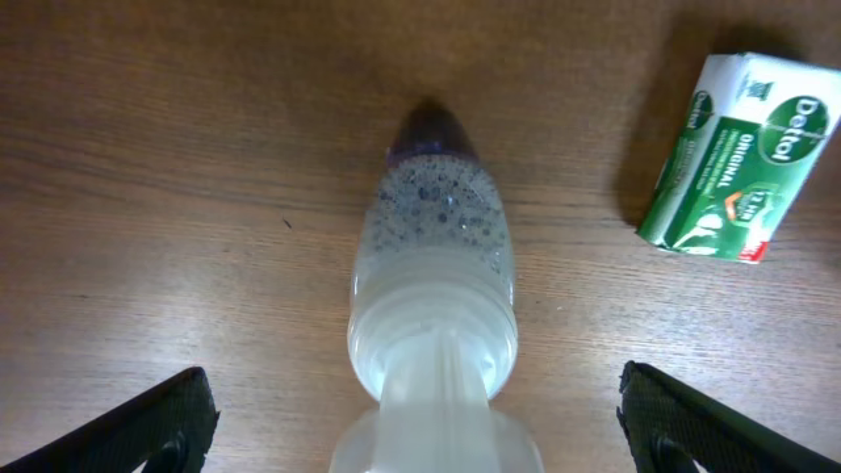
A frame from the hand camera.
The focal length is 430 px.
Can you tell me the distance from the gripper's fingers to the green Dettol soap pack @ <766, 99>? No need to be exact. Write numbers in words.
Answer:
eighteen centimetres
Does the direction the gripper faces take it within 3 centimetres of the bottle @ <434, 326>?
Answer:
yep
